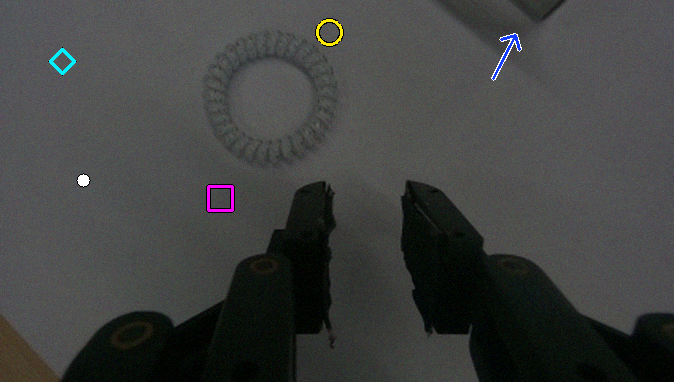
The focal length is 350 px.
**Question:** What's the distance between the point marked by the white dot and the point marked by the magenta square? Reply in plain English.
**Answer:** Just about 60 mm.

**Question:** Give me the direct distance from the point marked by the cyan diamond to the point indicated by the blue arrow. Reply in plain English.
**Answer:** Straight line: 187 mm.

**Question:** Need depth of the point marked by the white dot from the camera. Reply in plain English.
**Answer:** The camera is 145 mm from the point marked by the white dot.

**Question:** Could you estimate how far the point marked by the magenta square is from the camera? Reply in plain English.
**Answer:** About 141 mm.

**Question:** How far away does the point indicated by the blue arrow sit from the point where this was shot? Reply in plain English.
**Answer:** It's 133 mm away.

